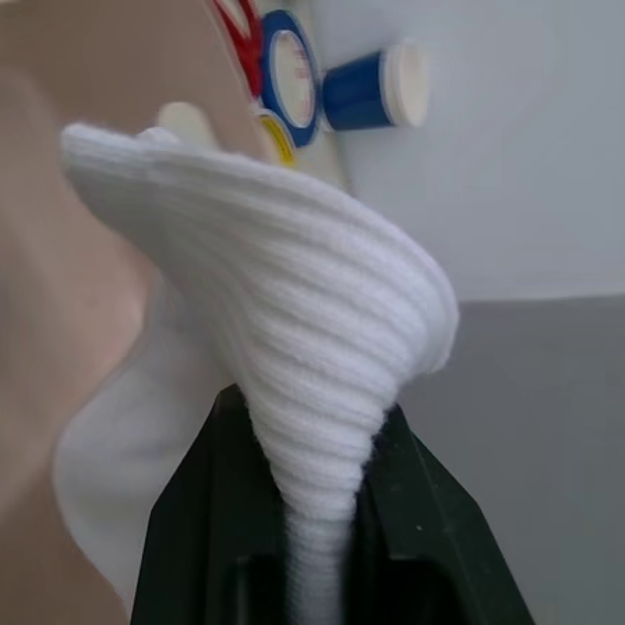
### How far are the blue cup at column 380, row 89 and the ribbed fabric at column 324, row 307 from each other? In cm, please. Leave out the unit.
48.4

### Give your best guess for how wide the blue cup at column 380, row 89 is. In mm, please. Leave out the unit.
63

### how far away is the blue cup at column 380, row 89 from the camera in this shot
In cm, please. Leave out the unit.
48.1

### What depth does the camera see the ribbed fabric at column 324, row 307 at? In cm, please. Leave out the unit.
5.9

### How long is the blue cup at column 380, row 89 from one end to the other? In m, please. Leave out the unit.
0.102

